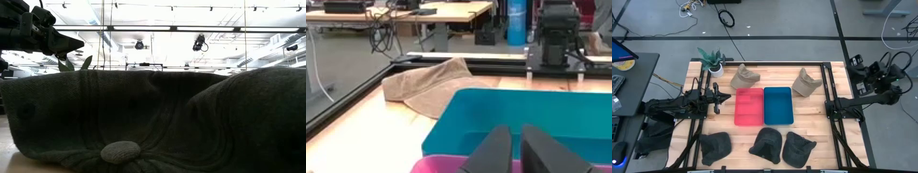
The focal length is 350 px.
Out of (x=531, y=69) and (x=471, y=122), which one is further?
(x=531, y=69)

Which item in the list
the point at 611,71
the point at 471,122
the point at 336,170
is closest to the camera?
the point at 336,170

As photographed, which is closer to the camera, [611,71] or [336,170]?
[336,170]

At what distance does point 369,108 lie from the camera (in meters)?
0.65

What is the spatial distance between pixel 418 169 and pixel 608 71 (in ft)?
1.85

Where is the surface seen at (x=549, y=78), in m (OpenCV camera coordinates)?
(0.199, -0.018, 0.746)

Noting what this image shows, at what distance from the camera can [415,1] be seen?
240.4 centimetres

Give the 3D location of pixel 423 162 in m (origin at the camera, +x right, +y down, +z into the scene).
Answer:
(-0.031, 0.068, 0.318)

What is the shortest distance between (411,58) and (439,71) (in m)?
0.24

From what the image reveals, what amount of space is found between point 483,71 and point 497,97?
0.897ft

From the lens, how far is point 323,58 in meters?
4.03

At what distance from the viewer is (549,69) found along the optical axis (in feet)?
2.45

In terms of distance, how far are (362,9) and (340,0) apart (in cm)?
21.0

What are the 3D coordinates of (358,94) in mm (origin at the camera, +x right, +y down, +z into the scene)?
(-193, 15, 690)

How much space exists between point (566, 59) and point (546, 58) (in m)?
0.04

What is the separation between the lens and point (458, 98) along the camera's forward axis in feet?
1.70

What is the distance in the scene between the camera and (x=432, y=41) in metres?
2.88

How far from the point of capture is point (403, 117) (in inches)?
24.06

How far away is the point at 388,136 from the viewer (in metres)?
0.55

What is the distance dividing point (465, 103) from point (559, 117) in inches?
5.62

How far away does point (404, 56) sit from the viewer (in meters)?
0.91

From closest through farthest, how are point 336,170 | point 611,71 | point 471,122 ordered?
point 336,170, point 471,122, point 611,71
